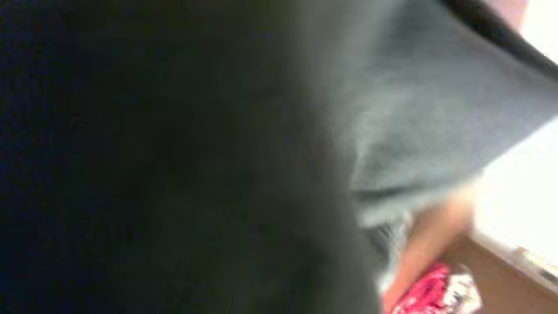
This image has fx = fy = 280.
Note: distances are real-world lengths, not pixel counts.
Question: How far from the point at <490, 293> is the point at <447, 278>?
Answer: 204 millimetres

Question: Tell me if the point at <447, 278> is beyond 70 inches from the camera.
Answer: no

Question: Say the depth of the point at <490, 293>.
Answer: 867 millimetres

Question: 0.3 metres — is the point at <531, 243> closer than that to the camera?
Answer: no

